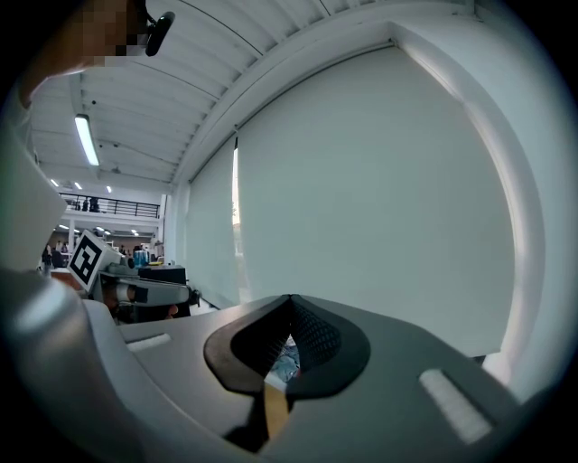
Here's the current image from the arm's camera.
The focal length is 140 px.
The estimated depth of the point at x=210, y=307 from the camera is 5.1 feet.
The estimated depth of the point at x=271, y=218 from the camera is 3.1 feet.
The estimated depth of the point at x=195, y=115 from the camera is 4.2 feet.
